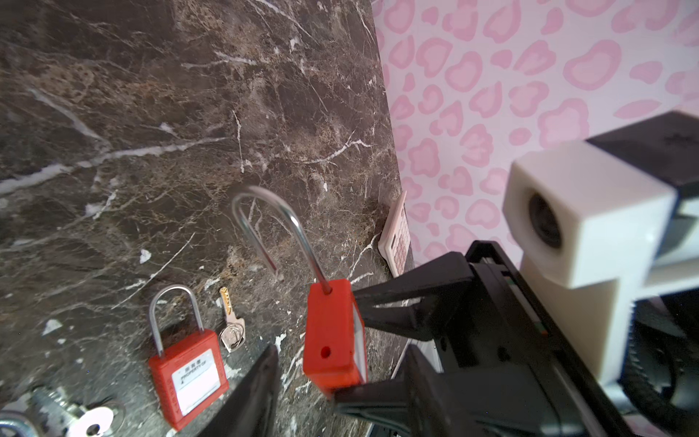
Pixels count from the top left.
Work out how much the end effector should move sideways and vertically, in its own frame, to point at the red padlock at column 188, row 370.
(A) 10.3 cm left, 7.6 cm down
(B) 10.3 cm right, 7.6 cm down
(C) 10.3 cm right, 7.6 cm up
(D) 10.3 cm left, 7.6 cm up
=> A
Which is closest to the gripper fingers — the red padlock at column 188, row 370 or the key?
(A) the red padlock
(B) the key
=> A
